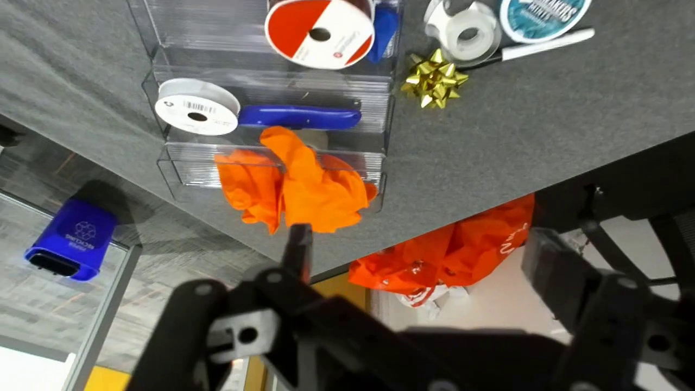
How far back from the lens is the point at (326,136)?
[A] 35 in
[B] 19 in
B
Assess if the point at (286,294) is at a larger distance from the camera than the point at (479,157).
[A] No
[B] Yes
A
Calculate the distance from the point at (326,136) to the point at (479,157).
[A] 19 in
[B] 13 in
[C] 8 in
C
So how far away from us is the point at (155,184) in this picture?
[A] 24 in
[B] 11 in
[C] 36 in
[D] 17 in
A
